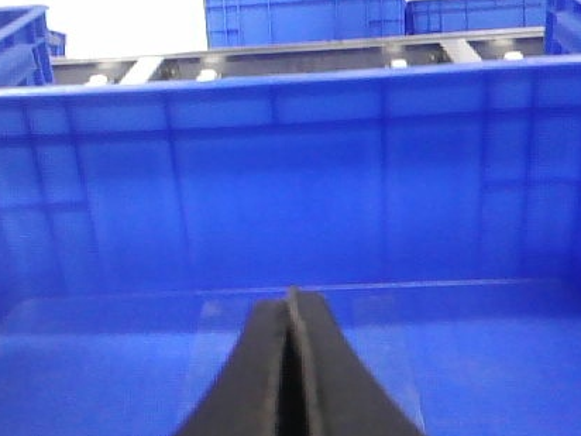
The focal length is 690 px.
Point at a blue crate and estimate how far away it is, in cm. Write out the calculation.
Position in the image: (361, 9)
Endpoints: (206, 20), (403, 7)
Apparent span = √((403 - 206)² + (20 - 7)²) = 197 px
Real span ≈ 38.2 cm
Distance = focal length × real span / apparent span = 690 × 38.2 / 197 = 133.8 cm
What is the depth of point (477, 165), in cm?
44.0
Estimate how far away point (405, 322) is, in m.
0.442
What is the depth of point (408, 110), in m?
0.428
